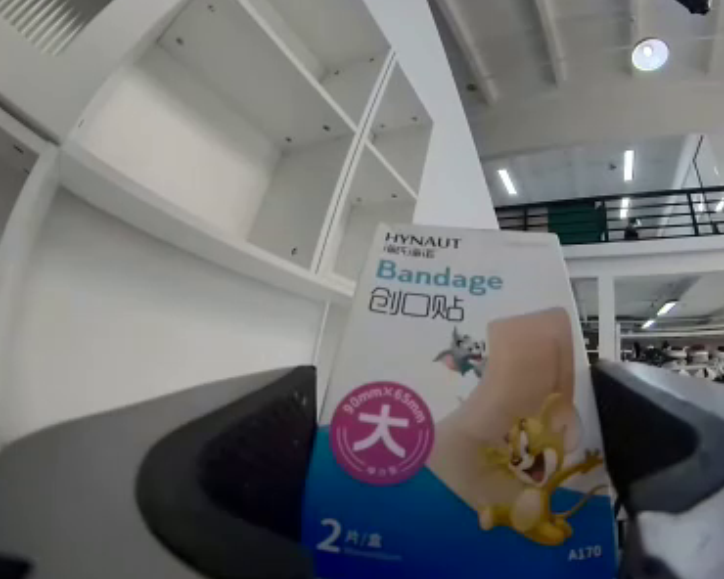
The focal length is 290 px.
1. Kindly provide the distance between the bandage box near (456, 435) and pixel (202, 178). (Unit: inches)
roughly 26.2in
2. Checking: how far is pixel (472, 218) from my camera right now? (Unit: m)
roughly 1.705m
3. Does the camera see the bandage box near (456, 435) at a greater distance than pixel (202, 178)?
no
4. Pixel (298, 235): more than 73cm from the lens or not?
no
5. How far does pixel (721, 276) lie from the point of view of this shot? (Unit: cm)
roughly 218.1cm
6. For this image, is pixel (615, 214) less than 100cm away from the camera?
no
